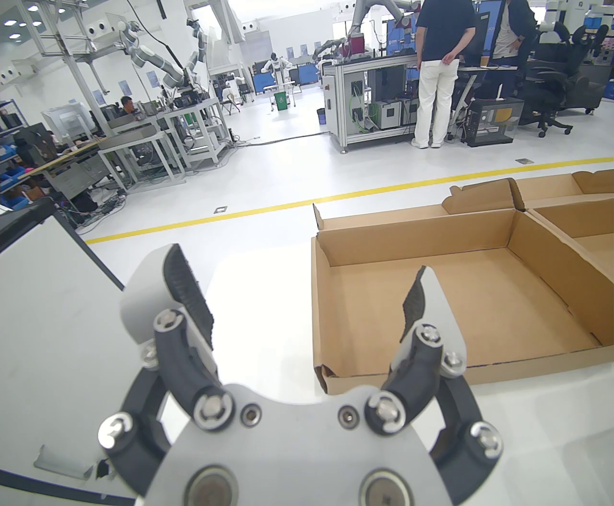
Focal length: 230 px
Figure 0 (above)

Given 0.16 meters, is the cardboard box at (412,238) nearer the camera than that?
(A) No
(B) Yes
(A) No
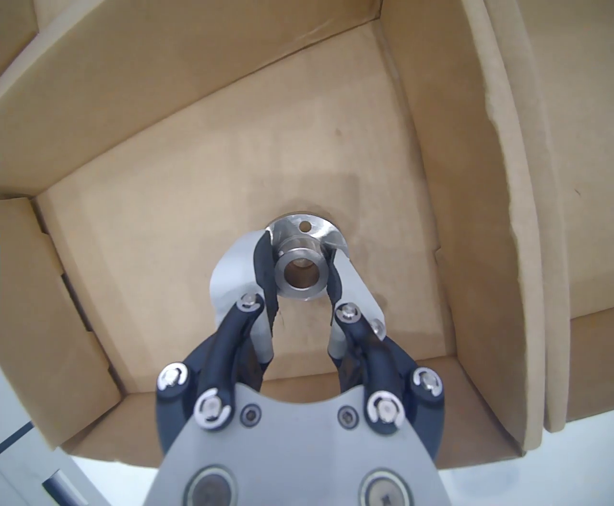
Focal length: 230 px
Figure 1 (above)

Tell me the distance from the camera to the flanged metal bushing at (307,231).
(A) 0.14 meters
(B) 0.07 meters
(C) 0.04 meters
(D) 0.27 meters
(A) 0.14 meters
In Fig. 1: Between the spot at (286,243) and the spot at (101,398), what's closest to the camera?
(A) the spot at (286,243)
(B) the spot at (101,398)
(A) the spot at (286,243)
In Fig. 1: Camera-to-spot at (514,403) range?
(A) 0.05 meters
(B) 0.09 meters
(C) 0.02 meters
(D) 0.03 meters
(B) 0.09 meters
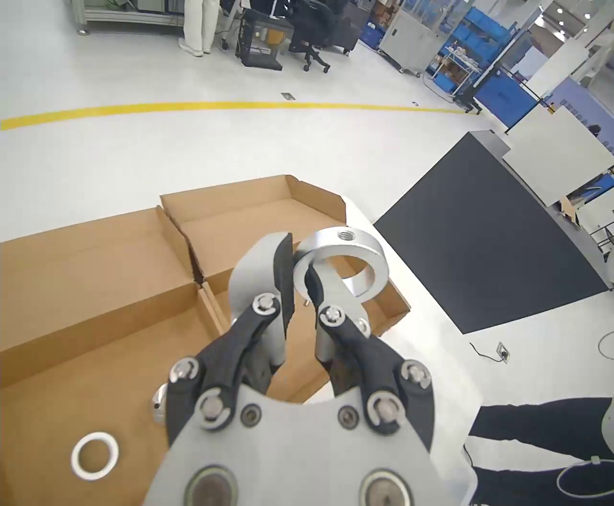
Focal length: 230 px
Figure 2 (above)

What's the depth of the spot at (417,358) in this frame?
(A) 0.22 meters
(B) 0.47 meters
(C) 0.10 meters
(B) 0.47 meters
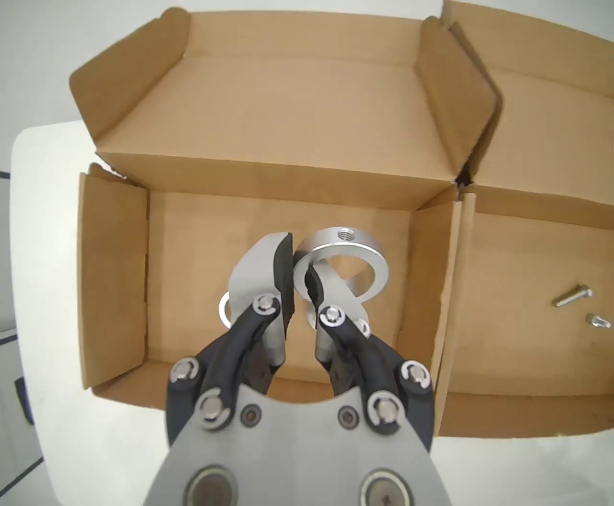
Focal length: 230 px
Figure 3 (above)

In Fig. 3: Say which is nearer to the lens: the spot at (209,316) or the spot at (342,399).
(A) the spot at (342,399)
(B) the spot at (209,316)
(A) the spot at (342,399)
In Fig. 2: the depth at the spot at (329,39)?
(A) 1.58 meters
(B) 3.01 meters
(B) 3.01 meters
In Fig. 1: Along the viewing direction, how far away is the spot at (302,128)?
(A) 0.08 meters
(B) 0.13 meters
(B) 0.13 meters
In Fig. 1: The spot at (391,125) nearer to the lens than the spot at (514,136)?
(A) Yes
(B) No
(B) No
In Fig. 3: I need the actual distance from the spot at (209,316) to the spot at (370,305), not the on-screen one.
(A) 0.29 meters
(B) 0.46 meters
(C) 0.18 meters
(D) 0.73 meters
(C) 0.18 meters
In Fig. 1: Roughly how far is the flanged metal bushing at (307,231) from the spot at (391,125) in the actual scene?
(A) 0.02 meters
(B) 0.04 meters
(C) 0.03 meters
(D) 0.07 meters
(D) 0.07 meters
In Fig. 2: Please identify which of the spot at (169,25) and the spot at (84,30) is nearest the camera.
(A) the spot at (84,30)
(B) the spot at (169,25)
(A) the spot at (84,30)
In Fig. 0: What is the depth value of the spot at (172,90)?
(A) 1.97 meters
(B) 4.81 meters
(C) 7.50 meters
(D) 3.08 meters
(D) 3.08 meters
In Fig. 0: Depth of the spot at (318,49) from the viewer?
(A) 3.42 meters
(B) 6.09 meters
(A) 3.42 meters
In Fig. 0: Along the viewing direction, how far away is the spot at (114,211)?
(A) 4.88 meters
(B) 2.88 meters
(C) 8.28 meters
(B) 2.88 meters
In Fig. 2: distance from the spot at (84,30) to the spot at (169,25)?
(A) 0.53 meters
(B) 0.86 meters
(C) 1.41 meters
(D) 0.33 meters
(B) 0.86 meters
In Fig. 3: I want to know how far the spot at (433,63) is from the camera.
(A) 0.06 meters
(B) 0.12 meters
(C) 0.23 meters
(C) 0.23 meters
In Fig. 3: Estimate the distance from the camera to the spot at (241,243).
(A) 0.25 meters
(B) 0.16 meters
(A) 0.25 meters
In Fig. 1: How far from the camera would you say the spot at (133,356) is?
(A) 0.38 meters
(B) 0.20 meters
(B) 0.20 meters
